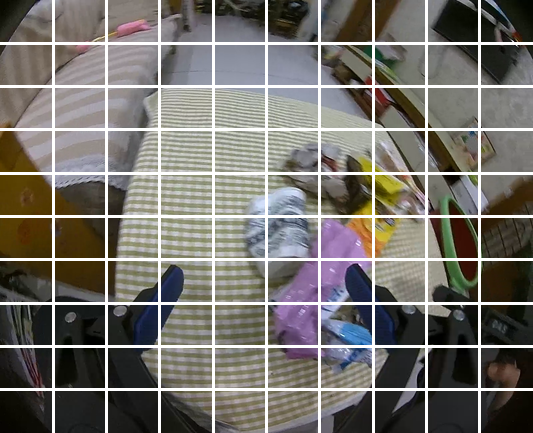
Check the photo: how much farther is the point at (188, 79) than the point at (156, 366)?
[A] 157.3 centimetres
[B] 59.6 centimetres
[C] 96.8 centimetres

[C]

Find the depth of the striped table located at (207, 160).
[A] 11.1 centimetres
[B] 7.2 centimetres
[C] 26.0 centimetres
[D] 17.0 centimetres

[C]

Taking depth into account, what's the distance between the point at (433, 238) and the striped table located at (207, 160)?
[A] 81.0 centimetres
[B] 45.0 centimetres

[B]

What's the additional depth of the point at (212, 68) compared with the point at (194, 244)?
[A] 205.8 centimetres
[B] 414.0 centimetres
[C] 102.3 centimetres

[C]

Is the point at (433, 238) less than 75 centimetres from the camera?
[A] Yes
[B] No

[A]

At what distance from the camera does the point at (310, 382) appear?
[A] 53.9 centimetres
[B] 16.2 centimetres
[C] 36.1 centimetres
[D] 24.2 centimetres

[B]

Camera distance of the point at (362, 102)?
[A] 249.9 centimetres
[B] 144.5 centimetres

[B]

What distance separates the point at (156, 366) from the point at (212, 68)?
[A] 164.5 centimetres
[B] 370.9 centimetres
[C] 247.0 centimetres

[A]

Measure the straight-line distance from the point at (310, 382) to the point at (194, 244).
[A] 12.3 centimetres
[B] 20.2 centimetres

[B]

